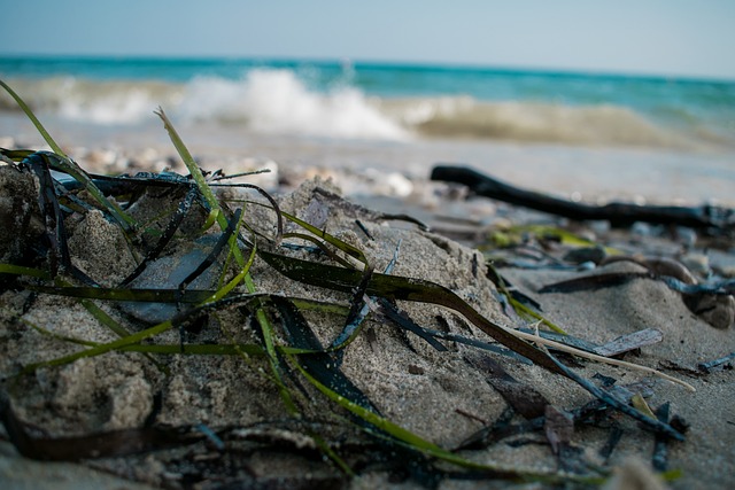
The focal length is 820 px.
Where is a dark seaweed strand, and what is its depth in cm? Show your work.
Pixel: (449, 302)
Endpoints: (260, 254), (680, 436)
Span in pixels = sqrt((680 - 260)^2 + (436 - 254)^2) = 458 px
Actual span: about 20.0 cm
Distance = focal length * actual span / span in pixels = 820 * 20.0 / 458 = 35.8 cm
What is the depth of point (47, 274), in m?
0.342
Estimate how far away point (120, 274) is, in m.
0.357
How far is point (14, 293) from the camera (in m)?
0.338
